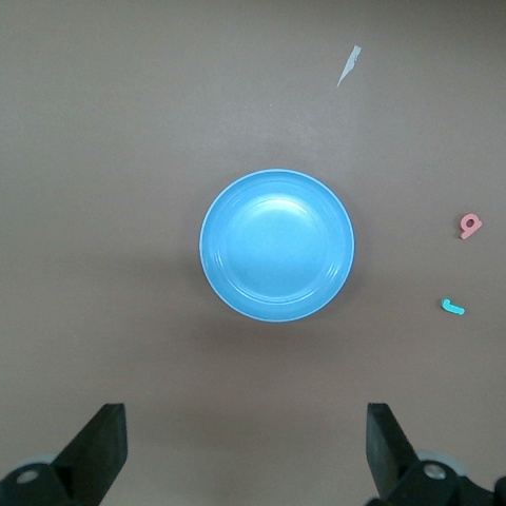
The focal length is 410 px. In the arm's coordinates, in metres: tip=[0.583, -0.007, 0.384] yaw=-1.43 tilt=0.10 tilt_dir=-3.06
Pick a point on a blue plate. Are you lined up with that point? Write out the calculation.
Blue plate: pixel (277, 236)
Going straight down, the gripper lands at: (266, 250)
Error right in the image ≈ 0.015 m
Error up in the image ≈ 0.018 m
Image right, in the arm's axes = (cos(yaw), sin(yaw)) = (cos(-1.43), sin(-1.43)) = (0.140, -0.990)
Image up, in the arm's axes = (-sin(yaw), cos(yaw)) = (0.990, 0.140)
Move = error right × image right + error up × image up = 0.015 × (0.140, -0.990) + 0.018 × (0.990, 0.140) = (0.020, -0.012) m
Goal = tip + move = (0.583, -0.007) + (0.020, -0.012) = (0.603, -0.019) m
Distance to move = √(0.020² + (-0.012)²) = 0.023 m
Lined up (within 0.02 m)? 0.023 ≥ 0.02, so no
